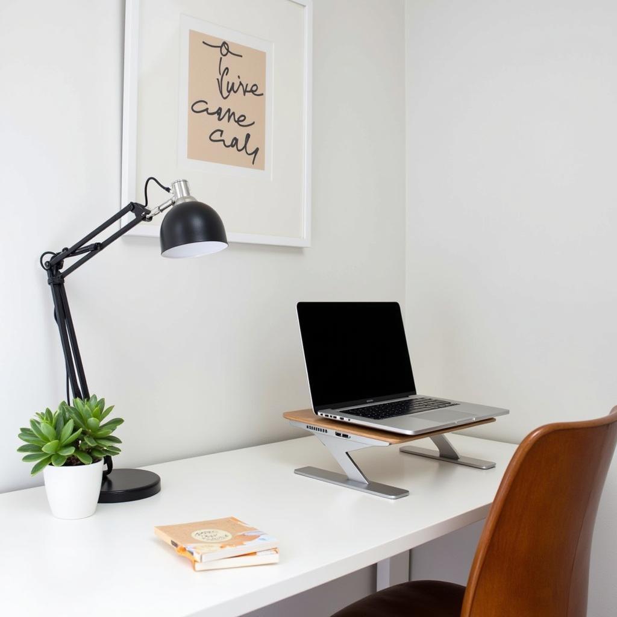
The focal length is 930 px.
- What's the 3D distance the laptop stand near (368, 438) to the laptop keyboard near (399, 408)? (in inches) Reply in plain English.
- Straight-line distance, the laptop stand near (368, 438) to the laptop keyboard near (399, 408): 8 inches.
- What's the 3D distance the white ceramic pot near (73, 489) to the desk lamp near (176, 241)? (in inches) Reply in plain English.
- Straight-line distance, the white ceramic pot near (73, 489) to the desk lamp near (176, 241): 17 inches.
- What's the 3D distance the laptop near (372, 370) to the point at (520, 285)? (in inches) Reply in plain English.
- Straight-line distance, the laptop near (372, 370) to the point at (520, 285): 17 inches.
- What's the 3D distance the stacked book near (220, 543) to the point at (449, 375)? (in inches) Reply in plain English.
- Straight-line distance, the stacked book near (220, 543) to the point at (449, 375): 41 inches.
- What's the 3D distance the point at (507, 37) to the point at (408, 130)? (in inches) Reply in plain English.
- Straight-line distance, the point at (507, 37) to the point at (408, 130): 14 inches.
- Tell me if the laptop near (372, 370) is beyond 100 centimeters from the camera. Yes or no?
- Yes.
